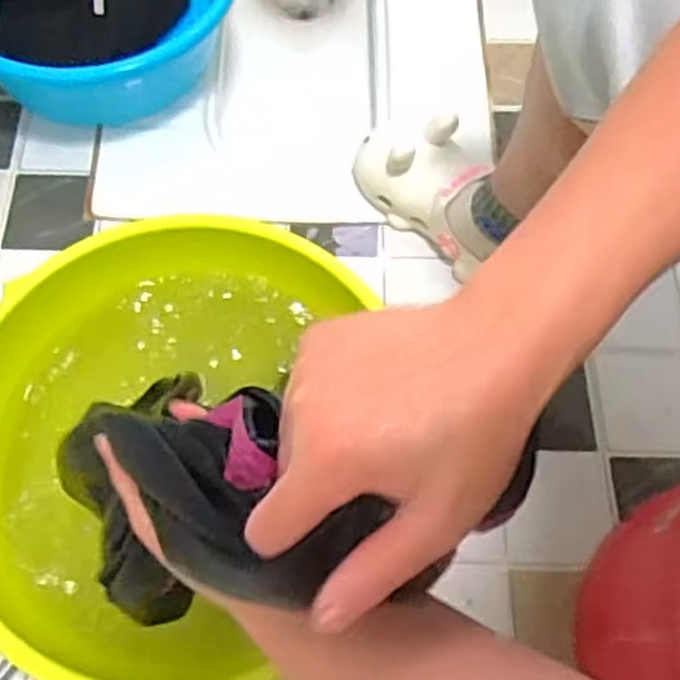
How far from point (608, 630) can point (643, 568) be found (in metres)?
0.053

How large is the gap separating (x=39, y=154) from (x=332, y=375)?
70.2cm

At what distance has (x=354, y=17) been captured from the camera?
1.125m

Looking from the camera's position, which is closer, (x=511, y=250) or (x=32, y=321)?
(x=511, y=250)

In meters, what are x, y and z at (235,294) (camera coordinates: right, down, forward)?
(-0.093, -0.042, 0.713)

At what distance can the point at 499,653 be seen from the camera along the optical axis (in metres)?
0.305

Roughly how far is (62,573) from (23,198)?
0.411 m

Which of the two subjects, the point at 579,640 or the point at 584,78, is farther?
the point at 579,640

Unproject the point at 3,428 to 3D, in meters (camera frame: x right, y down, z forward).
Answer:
(-0.266, 0.069, 0.636)

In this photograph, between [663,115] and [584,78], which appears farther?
[584,78]

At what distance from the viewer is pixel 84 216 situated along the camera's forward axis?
33.22 inches

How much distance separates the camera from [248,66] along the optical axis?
1.115 meters

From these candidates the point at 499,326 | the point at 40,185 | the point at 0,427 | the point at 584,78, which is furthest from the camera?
the point at 40,185

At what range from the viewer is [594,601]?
0.672 meters

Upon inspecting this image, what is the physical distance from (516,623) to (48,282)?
48.3 centimetres

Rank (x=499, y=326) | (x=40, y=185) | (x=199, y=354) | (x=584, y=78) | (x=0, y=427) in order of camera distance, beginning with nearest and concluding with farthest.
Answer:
(x=499, y=326) < (x=584, y=78) < (x=0, y=427) < (x=199, y=354) < (x=40, y=185)

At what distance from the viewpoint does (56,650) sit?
555mm

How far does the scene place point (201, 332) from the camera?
707 millimetres

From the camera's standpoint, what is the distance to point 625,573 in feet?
2.138

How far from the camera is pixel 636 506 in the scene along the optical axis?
0.754 meters

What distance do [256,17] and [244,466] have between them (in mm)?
907

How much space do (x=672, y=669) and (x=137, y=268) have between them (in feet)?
1.618

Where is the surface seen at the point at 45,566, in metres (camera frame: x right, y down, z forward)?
(-0.233, 0.178, 0.649)
